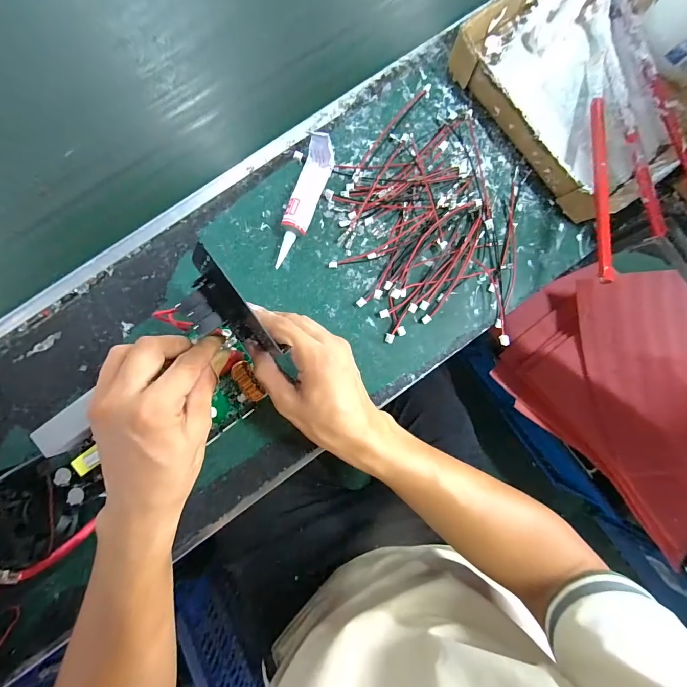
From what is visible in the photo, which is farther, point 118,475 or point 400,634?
point 400,634

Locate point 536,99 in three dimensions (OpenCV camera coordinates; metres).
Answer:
(0.210, -0.265, 0.374)

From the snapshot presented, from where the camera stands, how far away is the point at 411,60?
37.2 cm

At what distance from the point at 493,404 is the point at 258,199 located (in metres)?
0.995

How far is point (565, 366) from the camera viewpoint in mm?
778

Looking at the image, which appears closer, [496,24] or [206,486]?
[206,486]

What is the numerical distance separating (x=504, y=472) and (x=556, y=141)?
1.034 meters

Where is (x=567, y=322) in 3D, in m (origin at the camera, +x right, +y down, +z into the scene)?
(0.534, -0.049, 0.823)

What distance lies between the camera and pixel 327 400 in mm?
248

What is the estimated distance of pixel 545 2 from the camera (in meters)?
0.380

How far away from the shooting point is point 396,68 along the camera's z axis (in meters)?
0.369

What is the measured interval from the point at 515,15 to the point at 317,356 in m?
0.441

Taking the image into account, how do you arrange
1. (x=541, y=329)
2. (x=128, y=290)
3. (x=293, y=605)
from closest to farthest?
(x=128, y=290), (x=293, y=605), (x=541, y=329)

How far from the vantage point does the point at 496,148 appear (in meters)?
0.365

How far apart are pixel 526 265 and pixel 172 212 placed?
1.199 ft

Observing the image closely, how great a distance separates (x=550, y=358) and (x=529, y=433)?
308 mm

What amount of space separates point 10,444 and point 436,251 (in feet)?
1.493

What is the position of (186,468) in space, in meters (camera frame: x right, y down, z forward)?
(-0.107, 0.086, 0.236)

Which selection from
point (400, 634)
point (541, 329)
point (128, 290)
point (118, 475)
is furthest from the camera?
point (541, 329)

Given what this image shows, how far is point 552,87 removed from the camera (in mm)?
370

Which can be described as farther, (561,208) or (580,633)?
(561,208)

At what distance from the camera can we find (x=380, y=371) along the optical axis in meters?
0.344

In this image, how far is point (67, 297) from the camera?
1.133 ft
